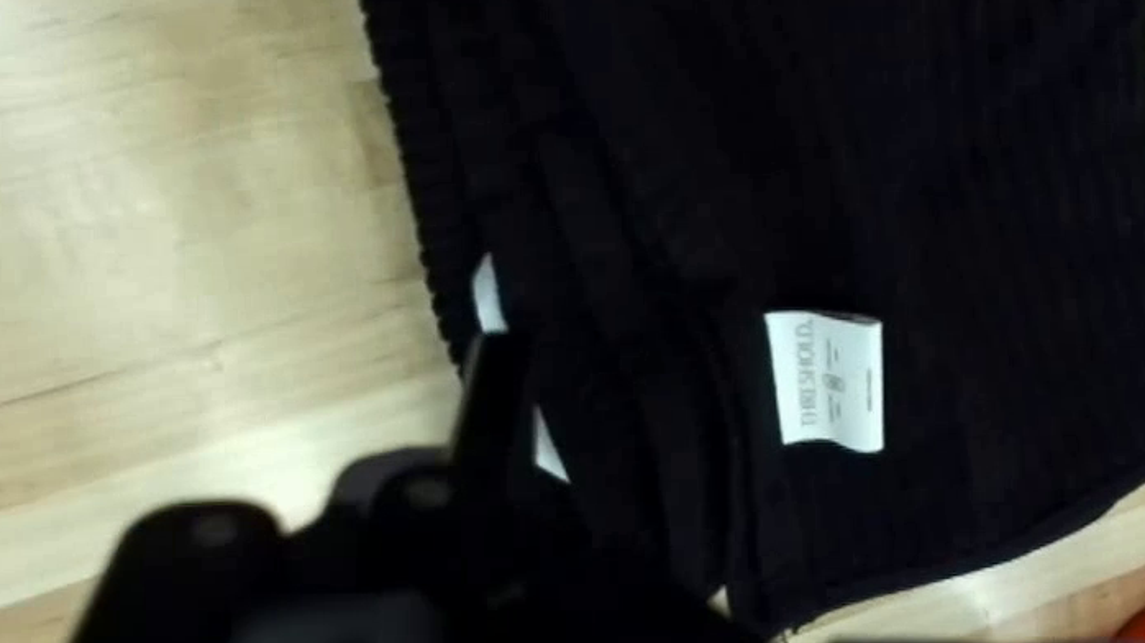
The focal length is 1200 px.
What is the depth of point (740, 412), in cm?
28.9
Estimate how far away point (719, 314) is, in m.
0.280
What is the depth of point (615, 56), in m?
0.253
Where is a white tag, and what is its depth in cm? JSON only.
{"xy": [822, 343], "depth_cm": 29.0}
